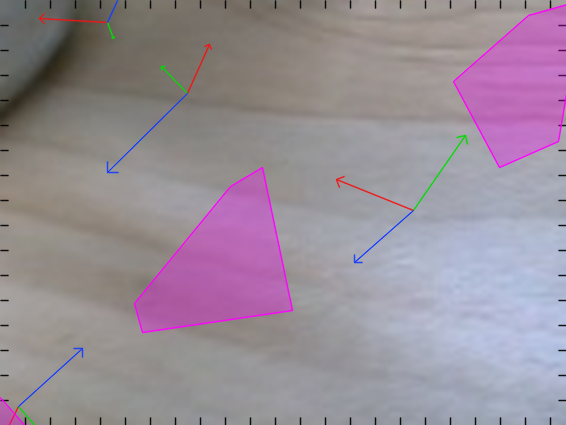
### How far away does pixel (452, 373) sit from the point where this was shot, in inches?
3.2 inches

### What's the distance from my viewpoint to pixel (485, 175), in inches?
3.5 inches

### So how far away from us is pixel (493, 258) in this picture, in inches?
3.3 inches

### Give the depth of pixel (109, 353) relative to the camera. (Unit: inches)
3.2 inches

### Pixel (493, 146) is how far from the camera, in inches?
3.5 inches

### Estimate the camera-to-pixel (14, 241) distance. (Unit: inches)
3.4 inches

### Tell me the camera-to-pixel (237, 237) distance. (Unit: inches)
3.4 inches

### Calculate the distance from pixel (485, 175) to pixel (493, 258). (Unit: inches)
0.3 inches

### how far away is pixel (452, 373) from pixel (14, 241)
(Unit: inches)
1.7 inches

